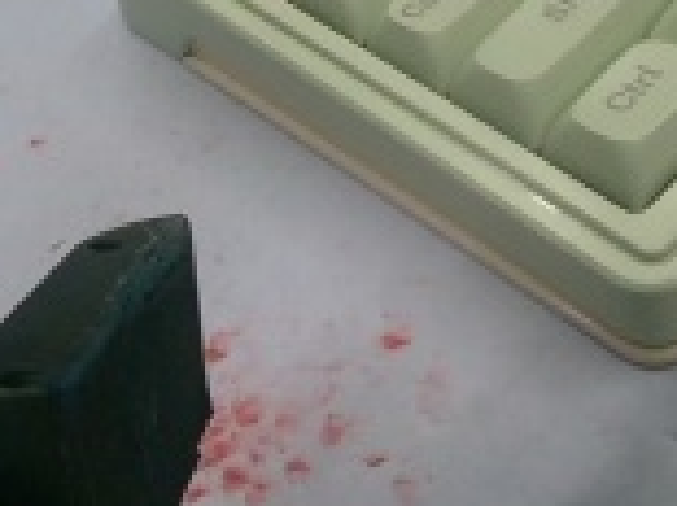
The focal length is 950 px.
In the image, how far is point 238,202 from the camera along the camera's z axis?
18.4 cm

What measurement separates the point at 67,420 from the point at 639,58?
0.094 meters

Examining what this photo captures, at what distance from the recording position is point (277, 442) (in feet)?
0.498

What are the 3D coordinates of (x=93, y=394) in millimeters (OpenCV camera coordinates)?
(-20, 12, 81)

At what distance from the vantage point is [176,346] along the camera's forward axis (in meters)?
0.101

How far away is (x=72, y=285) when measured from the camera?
0.309 feet

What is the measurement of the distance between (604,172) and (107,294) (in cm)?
7.1

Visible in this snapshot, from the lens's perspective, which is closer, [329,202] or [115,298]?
[115,298]

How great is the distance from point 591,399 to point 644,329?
0.014 meters

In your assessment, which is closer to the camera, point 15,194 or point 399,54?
point 399,54

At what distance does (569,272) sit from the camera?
13.4cm

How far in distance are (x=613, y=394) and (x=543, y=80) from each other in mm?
47

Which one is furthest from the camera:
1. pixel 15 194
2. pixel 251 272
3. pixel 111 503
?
pixel 15 194

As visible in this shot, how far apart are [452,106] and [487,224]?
19mm

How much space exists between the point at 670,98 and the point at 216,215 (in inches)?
3.53

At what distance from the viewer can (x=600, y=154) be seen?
0.129 metres

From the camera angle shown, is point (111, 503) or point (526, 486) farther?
point (526, 486)

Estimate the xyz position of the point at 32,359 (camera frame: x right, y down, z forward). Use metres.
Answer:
(-0.025, 0.009, 0.080)

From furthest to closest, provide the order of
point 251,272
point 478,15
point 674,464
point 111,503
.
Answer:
point 251,272 > point 478,15 > point 674,464 > point 111,503

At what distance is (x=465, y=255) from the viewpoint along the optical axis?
0.160 metres

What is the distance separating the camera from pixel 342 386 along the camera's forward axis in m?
0.154

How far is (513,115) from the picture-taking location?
139 millimetres

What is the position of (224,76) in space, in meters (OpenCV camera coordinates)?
(-0.022, -0.035, 0.198)
